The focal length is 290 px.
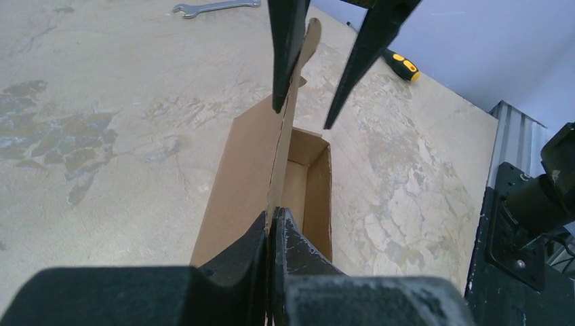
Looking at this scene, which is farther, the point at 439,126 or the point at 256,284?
the point at 439,126

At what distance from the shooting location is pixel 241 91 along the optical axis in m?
0.409

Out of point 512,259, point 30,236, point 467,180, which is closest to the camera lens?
point 30,236

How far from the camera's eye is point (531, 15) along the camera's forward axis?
0.492 m

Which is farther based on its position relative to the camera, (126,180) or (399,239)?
(399,239)

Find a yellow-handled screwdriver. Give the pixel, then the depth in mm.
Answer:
(400,64), 537 mm

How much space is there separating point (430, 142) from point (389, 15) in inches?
14.75

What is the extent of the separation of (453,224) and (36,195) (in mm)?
454

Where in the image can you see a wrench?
(213,7)

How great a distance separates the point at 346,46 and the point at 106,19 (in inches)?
15.81

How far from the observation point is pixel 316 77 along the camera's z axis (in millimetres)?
476

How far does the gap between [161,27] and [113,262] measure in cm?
35.7

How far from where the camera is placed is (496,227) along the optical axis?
14.76 inches

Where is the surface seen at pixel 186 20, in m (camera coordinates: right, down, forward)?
(-0.172, -0.236, 0.471)

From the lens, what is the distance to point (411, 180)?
0.399 meters

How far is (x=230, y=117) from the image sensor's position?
37.4cm

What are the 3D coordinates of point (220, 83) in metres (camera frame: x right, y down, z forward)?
(-0.100, -0.115, 0.407)

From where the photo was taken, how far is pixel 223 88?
0.401 metres

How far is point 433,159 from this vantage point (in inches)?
17.22
